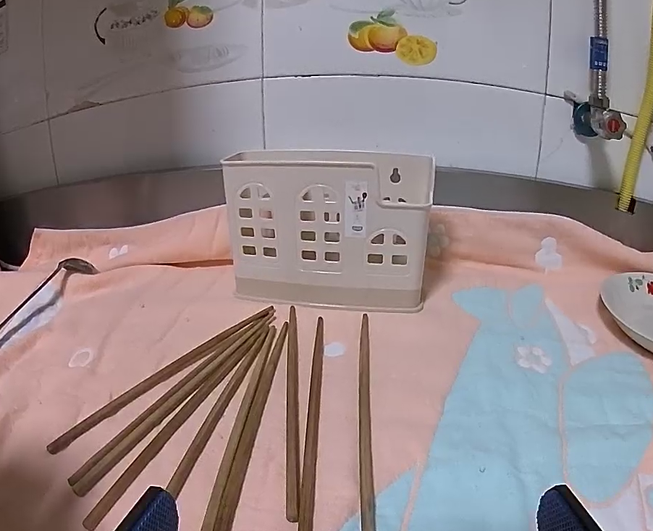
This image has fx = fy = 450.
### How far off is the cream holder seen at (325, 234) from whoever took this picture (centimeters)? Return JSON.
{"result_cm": 40.2}

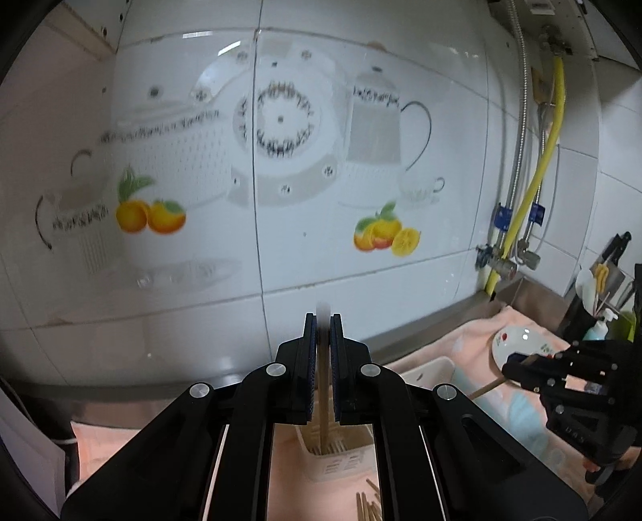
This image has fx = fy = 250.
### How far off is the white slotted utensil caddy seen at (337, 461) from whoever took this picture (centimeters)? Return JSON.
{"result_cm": 17.7}

